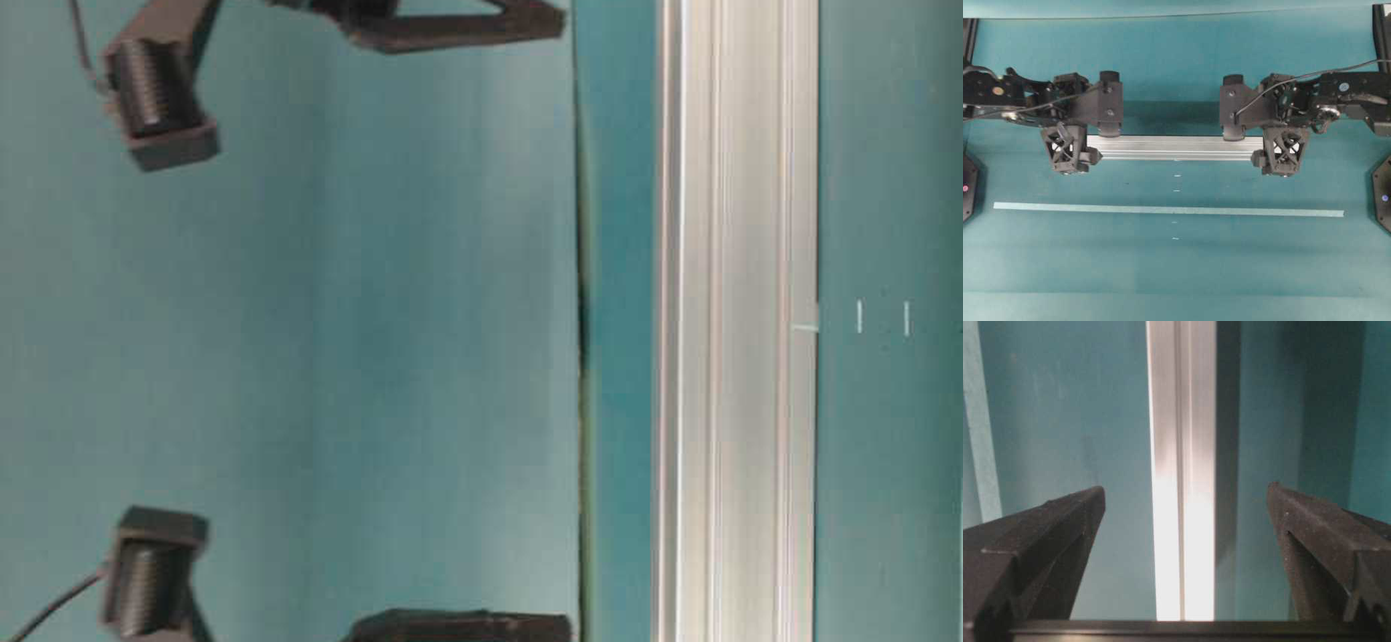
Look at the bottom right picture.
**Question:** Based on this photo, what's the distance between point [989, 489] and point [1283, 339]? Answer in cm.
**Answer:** about 18.2 cm

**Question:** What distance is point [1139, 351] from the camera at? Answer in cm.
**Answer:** about 22.8 cm

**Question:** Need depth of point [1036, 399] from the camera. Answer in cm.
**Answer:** about 23.4 cm

